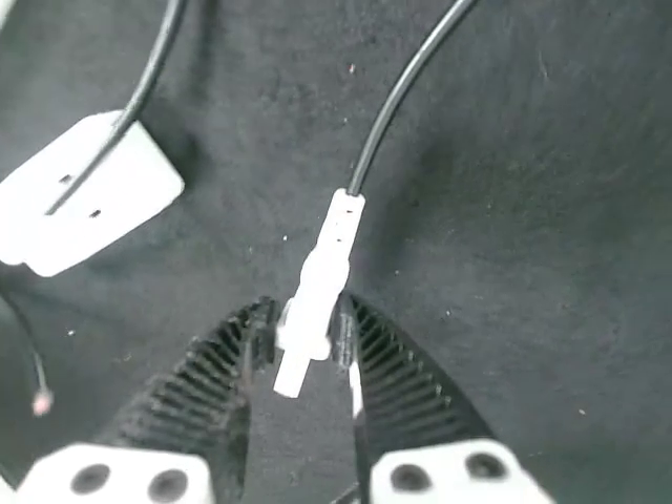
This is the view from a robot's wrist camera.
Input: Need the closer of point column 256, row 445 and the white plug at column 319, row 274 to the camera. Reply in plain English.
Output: That would be the white plug at column 319, row 274.
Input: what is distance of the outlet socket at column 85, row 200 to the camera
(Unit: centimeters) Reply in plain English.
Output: Roughly 13.1 centimetres.
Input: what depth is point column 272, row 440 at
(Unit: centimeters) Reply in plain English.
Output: Maybe 18.8 centimetres.
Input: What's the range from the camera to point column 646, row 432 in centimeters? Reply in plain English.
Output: Looks like 17.6 centimetres.
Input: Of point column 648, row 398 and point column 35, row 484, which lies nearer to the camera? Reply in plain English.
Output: I'd say point column 35, row 484.
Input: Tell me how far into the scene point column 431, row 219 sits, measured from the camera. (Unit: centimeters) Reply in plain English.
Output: Estimated at 14.8 centimetres.
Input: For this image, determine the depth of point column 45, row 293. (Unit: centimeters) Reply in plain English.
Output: Approximately 16.7 centimetres.
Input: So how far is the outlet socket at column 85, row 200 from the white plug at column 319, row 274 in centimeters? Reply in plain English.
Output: About 6.8 centimetres.
